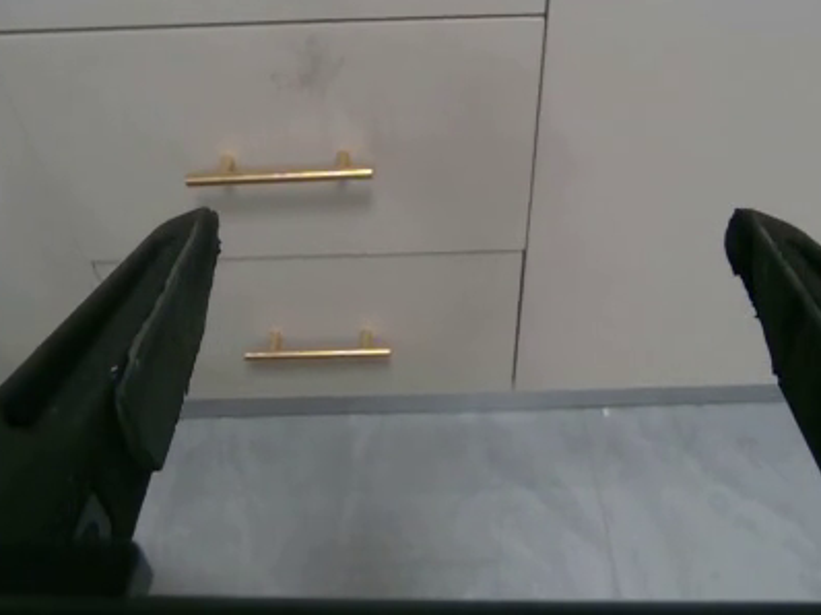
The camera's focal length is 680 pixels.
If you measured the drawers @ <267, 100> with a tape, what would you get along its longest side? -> ~408 mm
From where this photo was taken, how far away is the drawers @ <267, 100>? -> ~526 mm
